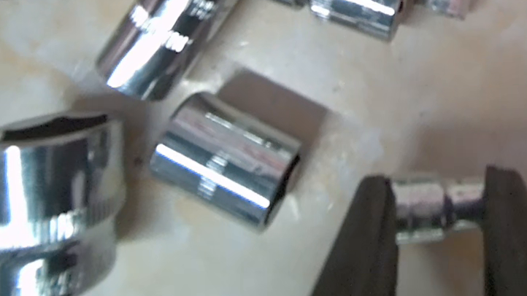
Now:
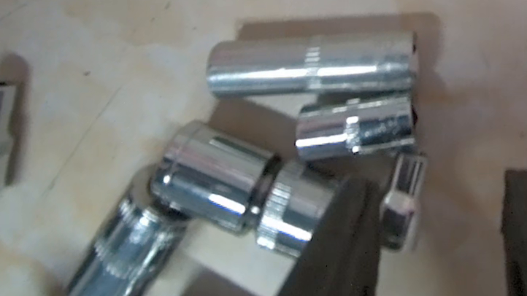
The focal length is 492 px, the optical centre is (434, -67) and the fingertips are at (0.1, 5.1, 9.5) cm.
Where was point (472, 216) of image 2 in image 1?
[516, 0]
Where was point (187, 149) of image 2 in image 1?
out of view
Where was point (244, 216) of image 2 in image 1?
out of view
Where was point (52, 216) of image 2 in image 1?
[72, 22]
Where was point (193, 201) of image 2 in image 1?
out of view
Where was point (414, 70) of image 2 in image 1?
out of view
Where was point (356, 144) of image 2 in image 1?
out of view
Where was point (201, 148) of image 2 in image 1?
out of view
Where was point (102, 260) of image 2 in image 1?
[139, 25]
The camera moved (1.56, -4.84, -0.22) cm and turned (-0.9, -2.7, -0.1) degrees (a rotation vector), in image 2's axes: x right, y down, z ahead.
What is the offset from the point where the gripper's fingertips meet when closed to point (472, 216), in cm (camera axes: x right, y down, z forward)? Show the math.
In image 1: (516, 0)
Lens distortion: small
Without the rotation = (516, 0) rotated by (0.9, 2.7, 0.1) degrees = (540, -7)
Shift in y = -7 - 216 = -223 px
Pixels from centre = -7 - (-67) = 60 px
Depth = (focal length · move down - pixels from centre · move ahead) / shift = (492 · (-4.84) - 60 · (-0.22)) / (-223) = (-2381.28 - (-13.2)) / (-223) = -2368.08 / (-223) = 10.6 cm
Right of the camera ≈ 0.8 cm
Down from the camera ≈ 5.7 cm
From the fingertips = (right, down, depth) - fingertips = (0.8, 5.7, 10.6) - (0.1, 5.1, 9.5) = (0.7, 0.6, 1.1) cm
Between the fingers? maybe
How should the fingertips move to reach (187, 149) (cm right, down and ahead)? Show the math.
In image 1: out of view, so can't triangulate
Depth by eye ≈ 10.7 cm
Right of the camera ≈ -5.4 cm
Down from the camera ≈ 4.4 cm
From the fingertips = (right, down, depth) - fingertips = (-5.4, 4.4, 10.7) - (0.1, 5.1, 9.5) = (-5.5, -0.7, 1.2) cm
Between the fingers? no
